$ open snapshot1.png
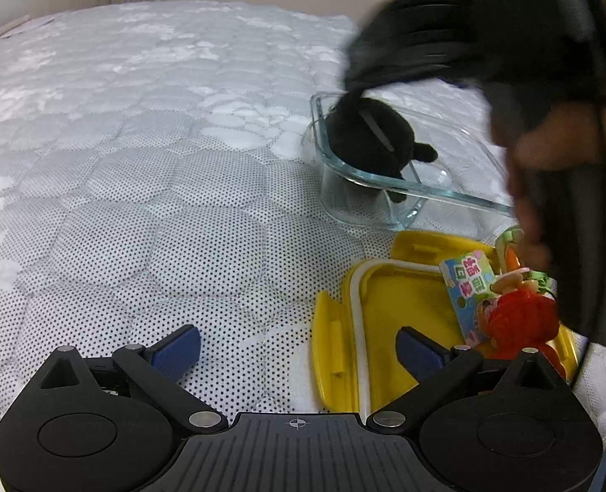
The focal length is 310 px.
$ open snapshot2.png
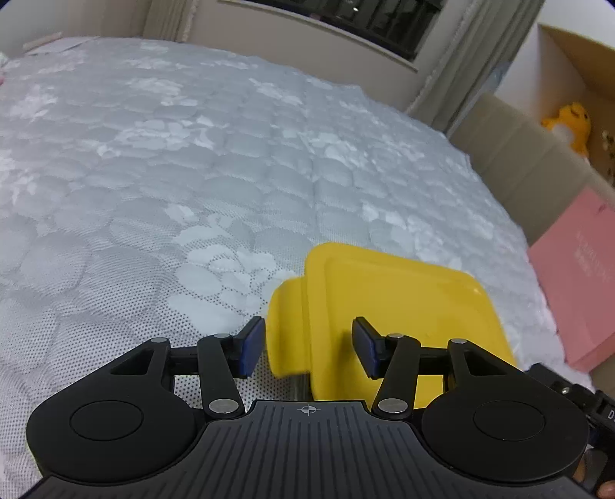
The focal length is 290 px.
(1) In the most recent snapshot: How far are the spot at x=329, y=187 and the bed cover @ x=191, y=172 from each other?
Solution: ~0.226 meters
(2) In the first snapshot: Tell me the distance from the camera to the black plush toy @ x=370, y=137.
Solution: It's roughly 0.216 meters from the lens.
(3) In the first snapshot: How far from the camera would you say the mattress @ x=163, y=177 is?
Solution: Close to 0.220 meters.
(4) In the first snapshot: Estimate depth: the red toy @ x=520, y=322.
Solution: Depth: 0.155 meters.
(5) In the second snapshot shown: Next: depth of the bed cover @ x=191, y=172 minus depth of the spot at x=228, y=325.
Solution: by 0.105 meters
